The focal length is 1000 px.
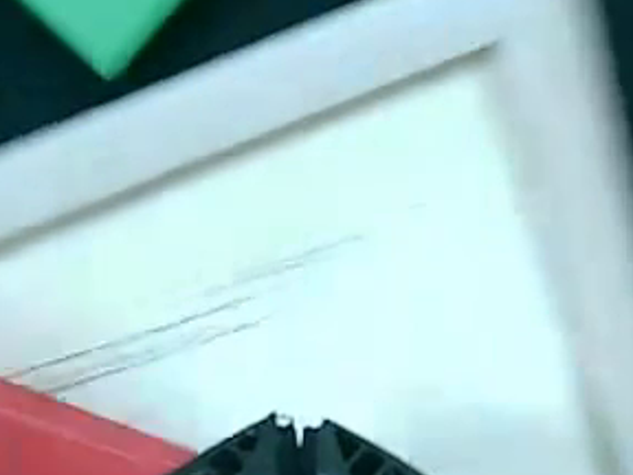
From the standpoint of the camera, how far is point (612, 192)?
14.8 centimetres

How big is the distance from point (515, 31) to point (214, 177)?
0.155 feet

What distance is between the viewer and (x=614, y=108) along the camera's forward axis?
0.15 m

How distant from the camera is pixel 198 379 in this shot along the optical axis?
0.516 ft

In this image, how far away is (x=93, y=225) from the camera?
0.15 meters

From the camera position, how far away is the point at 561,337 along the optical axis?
15.6 centimetres

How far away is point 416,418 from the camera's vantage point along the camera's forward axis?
0.527 feet

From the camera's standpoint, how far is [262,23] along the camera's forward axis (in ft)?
0.47

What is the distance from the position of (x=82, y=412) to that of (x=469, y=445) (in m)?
0.06

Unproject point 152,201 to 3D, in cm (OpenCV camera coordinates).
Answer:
(-2.4, -0.5, 14.7)

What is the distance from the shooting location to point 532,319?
0.508ft

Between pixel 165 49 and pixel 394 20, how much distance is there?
3.2 cm

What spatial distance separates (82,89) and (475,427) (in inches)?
3.16

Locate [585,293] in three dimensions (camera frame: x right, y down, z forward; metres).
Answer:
(0.042, 0.009, 0.153)

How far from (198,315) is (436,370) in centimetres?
3.9

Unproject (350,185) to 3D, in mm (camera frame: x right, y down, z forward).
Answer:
(5, -8, 148)

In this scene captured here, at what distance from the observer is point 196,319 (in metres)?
0.15

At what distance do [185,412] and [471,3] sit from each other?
0.249 feet
